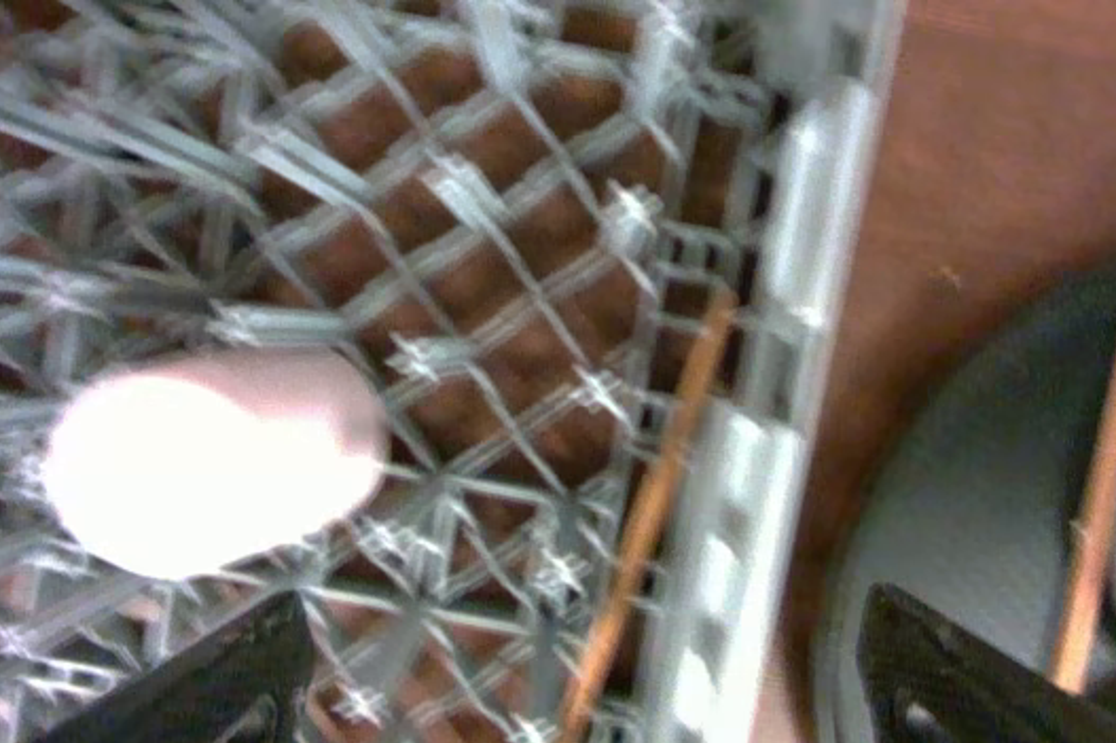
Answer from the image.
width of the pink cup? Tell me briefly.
Best guess: 60 mm.
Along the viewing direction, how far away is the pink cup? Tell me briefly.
Roughly 183 mm.
